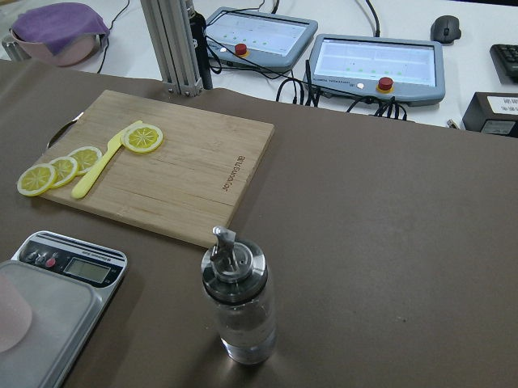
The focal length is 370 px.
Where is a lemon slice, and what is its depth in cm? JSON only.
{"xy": [38, 178], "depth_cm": 54.7}
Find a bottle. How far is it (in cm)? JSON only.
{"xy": [236, 279], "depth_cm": 27.9}
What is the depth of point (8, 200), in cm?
55.5
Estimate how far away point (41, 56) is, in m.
0.871
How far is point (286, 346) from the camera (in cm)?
40.9
